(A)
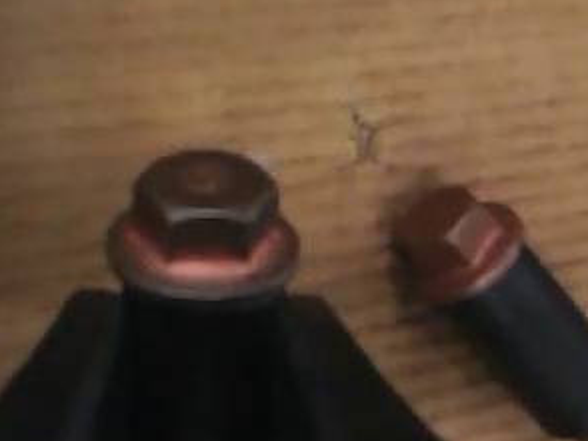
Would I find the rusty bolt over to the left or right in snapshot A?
left
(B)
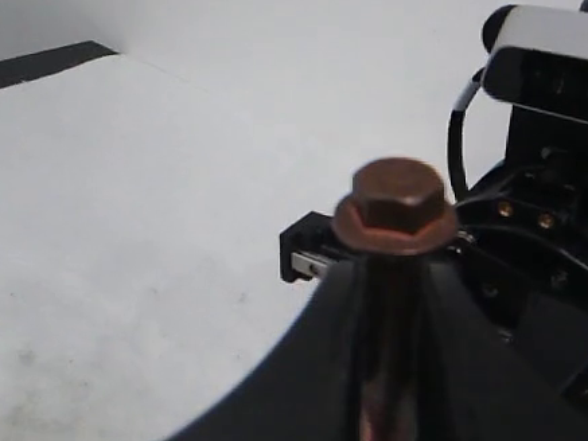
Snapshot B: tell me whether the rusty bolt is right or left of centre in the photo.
right
